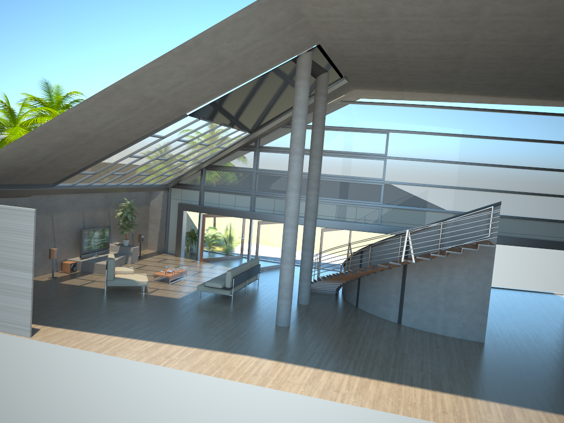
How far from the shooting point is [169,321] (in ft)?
40.0

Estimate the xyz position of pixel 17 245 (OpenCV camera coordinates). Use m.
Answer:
(-5.61, 0.72, 10.35)

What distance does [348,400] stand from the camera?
869 cm

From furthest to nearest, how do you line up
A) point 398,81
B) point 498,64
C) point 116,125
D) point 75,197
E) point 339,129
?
1. point 339,129
2. point 75,197
3. point 398,81
4. point 498,64
5. point 116,125

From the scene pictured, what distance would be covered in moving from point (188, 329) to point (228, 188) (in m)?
8.84

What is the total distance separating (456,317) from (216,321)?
20.4ft

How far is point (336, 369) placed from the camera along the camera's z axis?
10.0 metres

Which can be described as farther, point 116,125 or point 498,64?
point 498,64

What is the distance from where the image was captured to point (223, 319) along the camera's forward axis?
12697 mm

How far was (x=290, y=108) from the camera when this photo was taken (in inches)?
653

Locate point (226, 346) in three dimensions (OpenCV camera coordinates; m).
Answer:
(-1.23, 2.99, 10.82)

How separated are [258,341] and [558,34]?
9.07m

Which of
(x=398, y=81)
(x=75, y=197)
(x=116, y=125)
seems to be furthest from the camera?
(x=75, y=197)

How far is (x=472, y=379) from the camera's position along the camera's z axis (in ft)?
33.0

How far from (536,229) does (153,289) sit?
43.8 ft

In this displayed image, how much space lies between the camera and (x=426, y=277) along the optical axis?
13013 mm

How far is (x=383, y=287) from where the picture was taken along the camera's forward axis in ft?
45.8

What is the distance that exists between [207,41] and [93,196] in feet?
34.3

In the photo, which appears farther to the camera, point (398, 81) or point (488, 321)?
point (398, 81)

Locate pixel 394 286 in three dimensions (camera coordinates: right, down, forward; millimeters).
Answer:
(3143, 2082, 13629)

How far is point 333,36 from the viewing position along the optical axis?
11.2 metres

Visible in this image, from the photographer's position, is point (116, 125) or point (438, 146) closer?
point (116, 125)

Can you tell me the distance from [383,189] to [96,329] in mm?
11019
